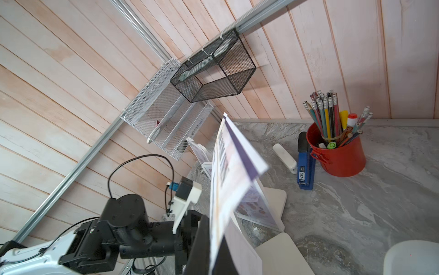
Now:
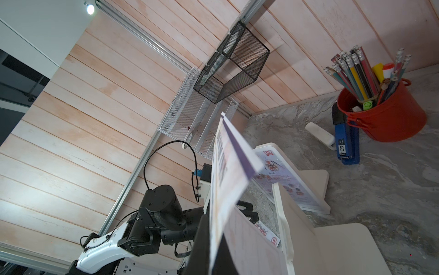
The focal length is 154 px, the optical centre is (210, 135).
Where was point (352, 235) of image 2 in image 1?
[299, 254]
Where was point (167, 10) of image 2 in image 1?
out of view
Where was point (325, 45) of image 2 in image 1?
[303, 78]
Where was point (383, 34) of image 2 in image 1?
[348, 84]
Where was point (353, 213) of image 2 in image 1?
[302, 234]
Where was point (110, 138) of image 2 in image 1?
[52, 115]
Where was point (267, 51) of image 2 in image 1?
[253, 67]
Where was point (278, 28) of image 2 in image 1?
[268, 48]
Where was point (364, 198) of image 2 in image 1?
[312, 222]
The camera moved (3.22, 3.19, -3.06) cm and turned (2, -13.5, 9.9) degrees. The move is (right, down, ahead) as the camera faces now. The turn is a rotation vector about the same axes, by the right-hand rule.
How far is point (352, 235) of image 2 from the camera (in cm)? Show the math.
Match in image 1: (299, 254)
Lens distortion: small, but non-square pixels can throw off triangulation
Depth ≈ 31.2 cm
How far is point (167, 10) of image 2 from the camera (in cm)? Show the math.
Match in image 1: out of view, so can't triangulate
Depth ≈ 60.5 cm
